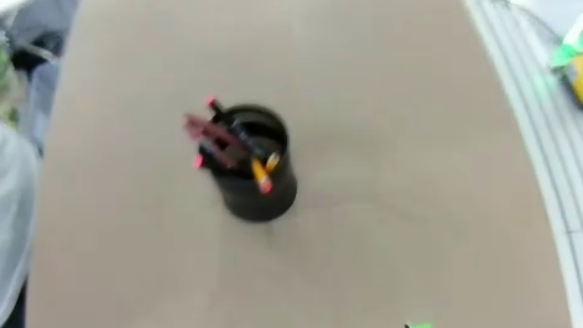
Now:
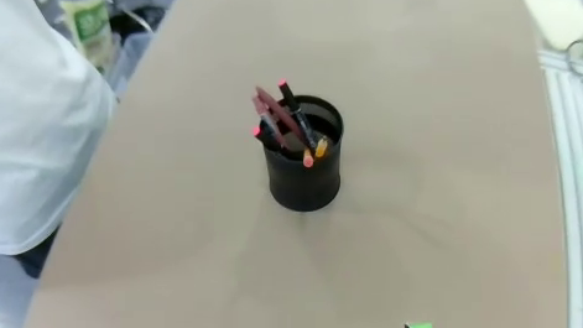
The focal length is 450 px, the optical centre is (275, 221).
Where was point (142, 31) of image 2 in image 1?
[46, 61]
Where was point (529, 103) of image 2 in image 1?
[463, 44]
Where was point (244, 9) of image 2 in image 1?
[145, 21]
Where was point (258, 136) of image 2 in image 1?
[202, 166]
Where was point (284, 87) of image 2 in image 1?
[213, 104]
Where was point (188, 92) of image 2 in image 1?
[112, 126]
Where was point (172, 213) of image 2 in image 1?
[134, 261]
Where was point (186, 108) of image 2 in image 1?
[115, 144]
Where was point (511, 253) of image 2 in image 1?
[487, 205]
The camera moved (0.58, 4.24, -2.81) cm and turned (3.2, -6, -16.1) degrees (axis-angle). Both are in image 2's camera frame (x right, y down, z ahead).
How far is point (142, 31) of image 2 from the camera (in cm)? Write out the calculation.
Same point in image 1: (46, 61)
Lens distortion: too large to triangulate
Estimated depth ≈ 185.9 cm
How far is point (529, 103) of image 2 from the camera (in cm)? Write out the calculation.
Same point in image 1: (463, 44)
Lens distortion: too large to triangulate
Estimated depth ≈ 54.0 cm
